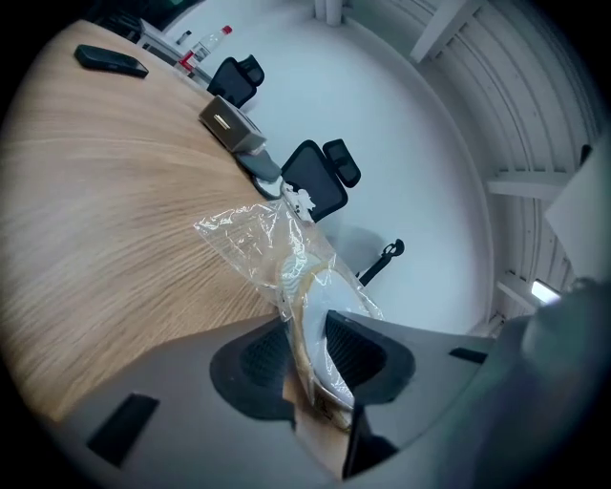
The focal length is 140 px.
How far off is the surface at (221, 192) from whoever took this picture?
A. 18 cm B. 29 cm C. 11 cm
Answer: A
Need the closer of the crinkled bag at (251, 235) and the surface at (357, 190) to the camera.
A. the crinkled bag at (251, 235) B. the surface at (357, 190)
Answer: A
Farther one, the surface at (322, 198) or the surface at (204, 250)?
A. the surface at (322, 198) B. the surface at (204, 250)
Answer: A
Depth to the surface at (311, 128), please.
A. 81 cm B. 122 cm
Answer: B
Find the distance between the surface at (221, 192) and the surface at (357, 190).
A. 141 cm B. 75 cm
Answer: A
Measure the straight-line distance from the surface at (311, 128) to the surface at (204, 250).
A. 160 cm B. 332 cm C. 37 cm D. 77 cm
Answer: A
